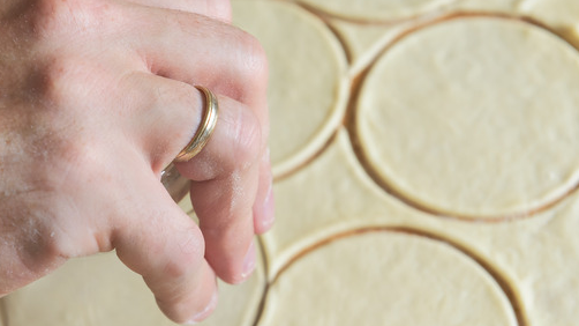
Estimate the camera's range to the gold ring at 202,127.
32.5 centimetres

